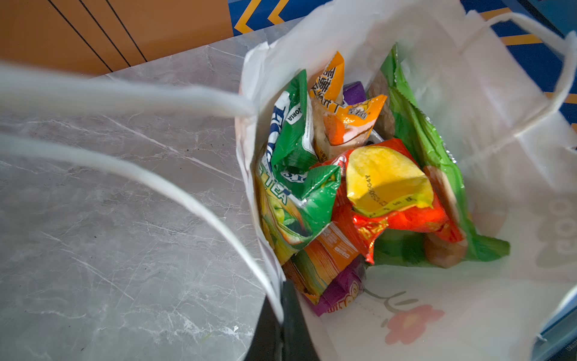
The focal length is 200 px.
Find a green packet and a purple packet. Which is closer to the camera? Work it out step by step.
Green packet: at (297, 191), depth ≈ 13.4 cm
Purple packet: at (353, 91), depth ≈ 20.8 cm
Depths: 13.4 < 20.8
Answer: green packet
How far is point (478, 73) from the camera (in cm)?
13.0
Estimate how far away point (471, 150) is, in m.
0.141
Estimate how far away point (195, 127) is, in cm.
39.0
